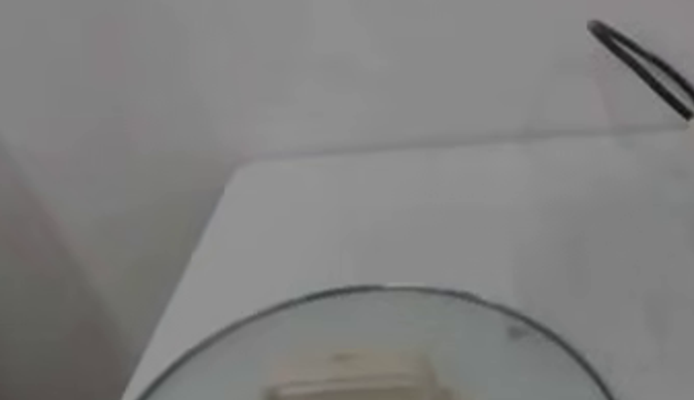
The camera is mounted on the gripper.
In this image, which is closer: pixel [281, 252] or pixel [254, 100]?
Pixel [281, 252].
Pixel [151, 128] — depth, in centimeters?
About 65.5 cm.
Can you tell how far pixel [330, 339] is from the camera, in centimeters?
About 42.5 cm.
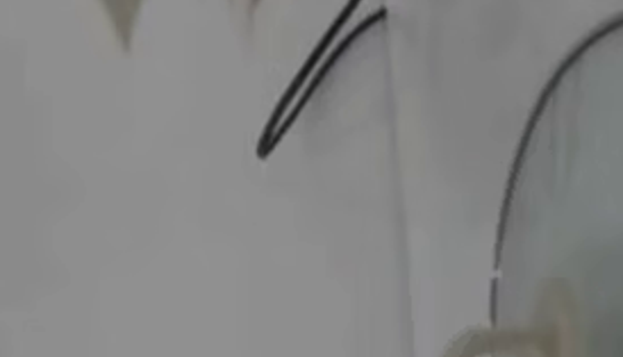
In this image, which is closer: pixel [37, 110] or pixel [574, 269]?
Pixel [574, 269].
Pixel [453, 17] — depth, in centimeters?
About 46.1 cm.
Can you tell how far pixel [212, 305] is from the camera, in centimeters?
About 59.9 cm.
